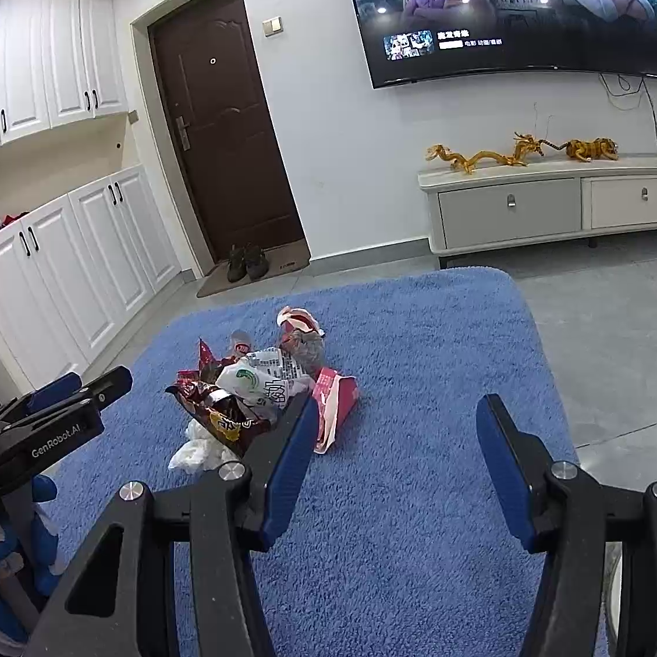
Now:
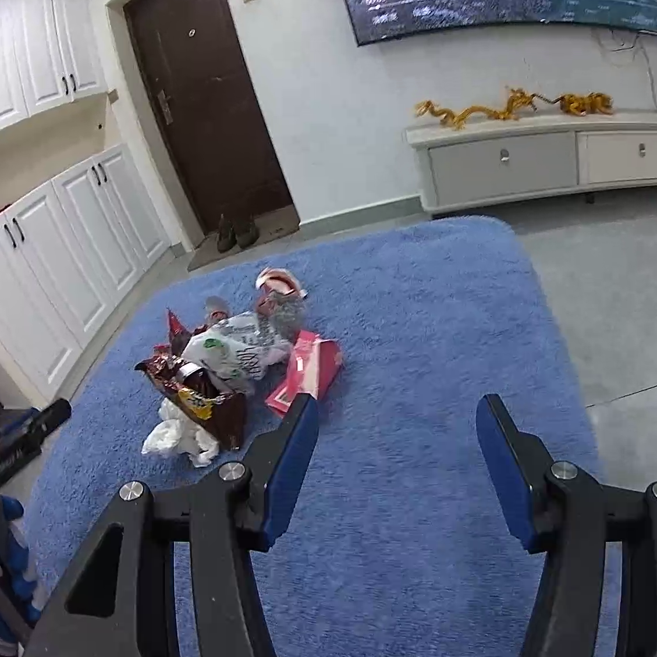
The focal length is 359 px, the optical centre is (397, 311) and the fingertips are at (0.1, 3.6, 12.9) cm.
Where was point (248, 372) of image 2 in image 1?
[272, 401]
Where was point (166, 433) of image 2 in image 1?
[194, 451]
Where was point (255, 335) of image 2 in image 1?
[278, 368]
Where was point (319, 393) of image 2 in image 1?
[337, 423]
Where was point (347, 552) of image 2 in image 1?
[359, 559]
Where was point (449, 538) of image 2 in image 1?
[451, 548]
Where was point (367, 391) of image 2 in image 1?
[380, 423]
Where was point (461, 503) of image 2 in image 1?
[462, 519]
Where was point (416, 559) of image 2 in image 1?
[421, 566]
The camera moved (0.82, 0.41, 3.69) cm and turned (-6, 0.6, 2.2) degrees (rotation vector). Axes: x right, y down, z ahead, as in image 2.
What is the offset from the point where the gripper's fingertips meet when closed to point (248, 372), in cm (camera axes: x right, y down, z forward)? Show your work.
In image 1: (272, 401)
Lens distortion: too large to triangulate
Estimated depth: about 25.3 cm
Right of the camera: about -11.4 cm
Down from the camera: about 4.6 cm
From the fingertips = (right, down, depth) - fingertips = (-11.4, 4.6, 25.3) - (0.1, 3.6, 12.9) = (-11.5, 1.0, 12.4) cm
Is that point where the fingertips would close? no
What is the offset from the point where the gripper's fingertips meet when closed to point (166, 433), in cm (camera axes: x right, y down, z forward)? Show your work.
In image 1: (194, 451)
Lens distortion: too large to triangulate
Estimated depth: about 22.0 cm
Right of the camera: about -17.6 cm
Down from the camera: about 9.3 cm
From the fingertips = (right, down, depth) - fingertips = (-17.6, 9.3, 22.0) - (0.1, 3.6, 12.9) = (-17.7, 5.7, 9.1) cm
Is that point where the fingertips would close? no
